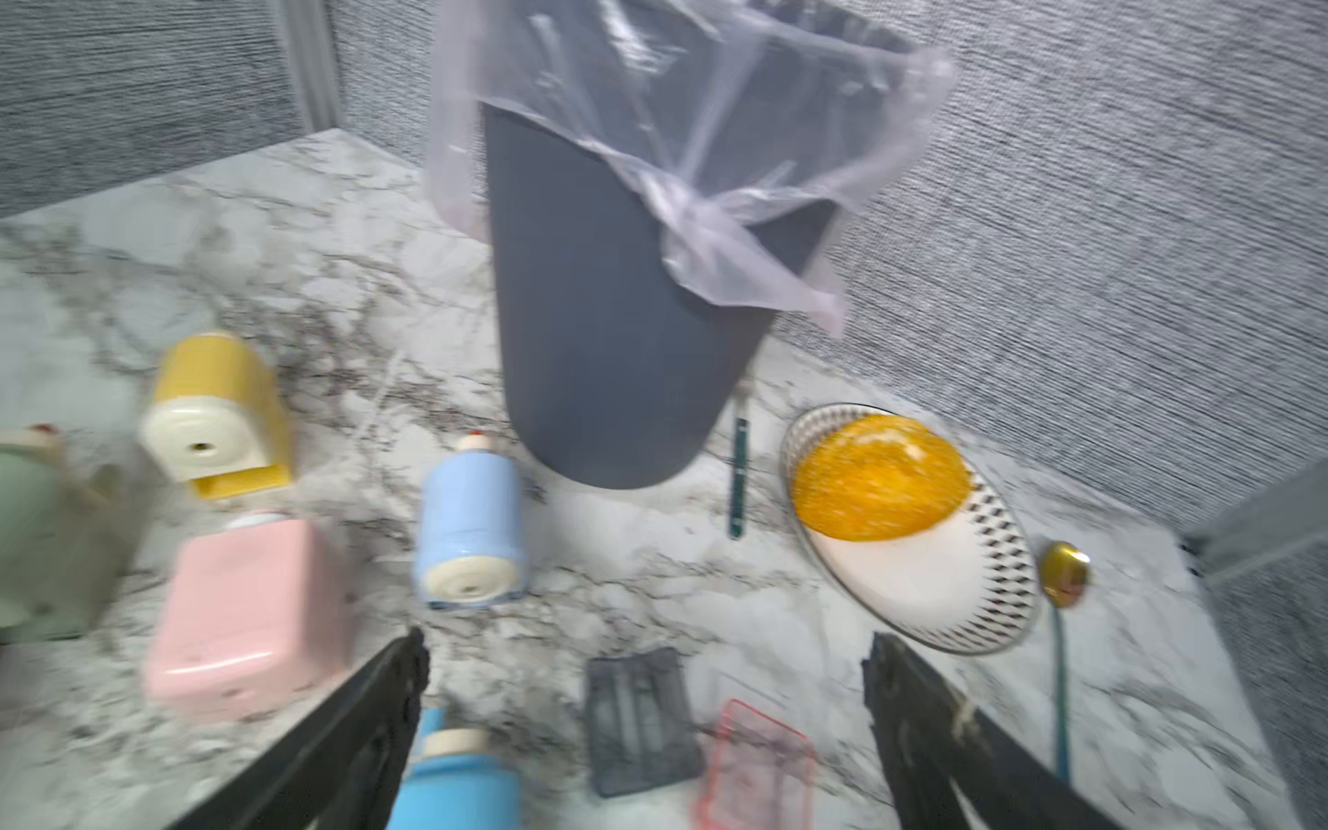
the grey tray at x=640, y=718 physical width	65 millimetres
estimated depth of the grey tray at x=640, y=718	274 millimetres
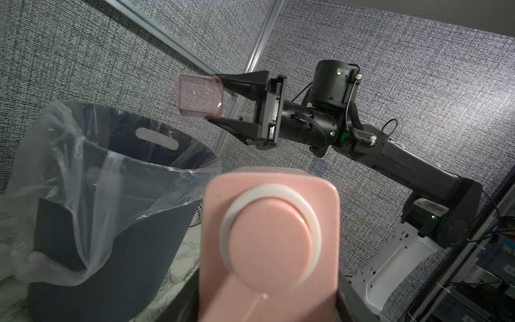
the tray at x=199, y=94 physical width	56 millimetres
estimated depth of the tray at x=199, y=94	232 millimetres
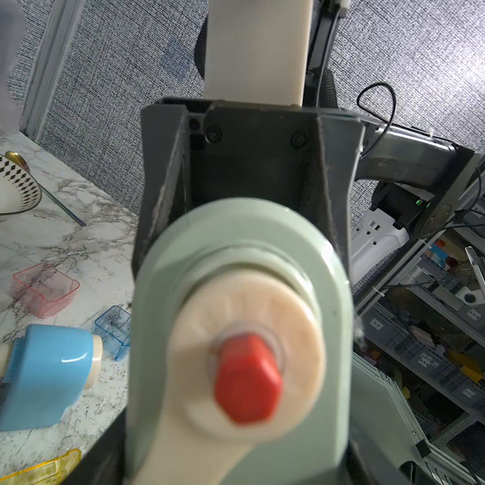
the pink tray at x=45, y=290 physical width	74 millimetres
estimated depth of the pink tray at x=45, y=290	360 millimetres
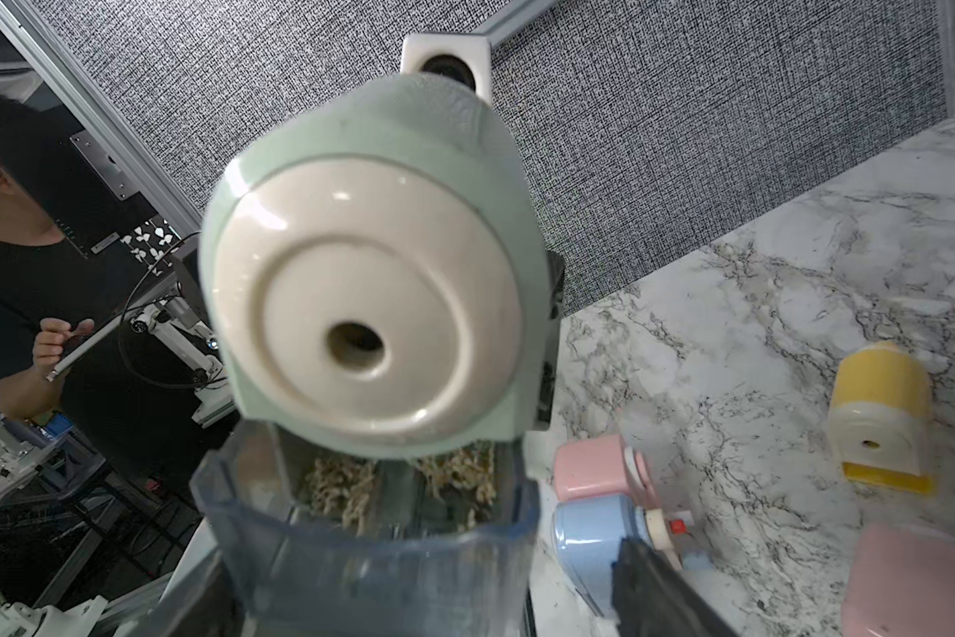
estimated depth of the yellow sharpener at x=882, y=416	293 millimetres
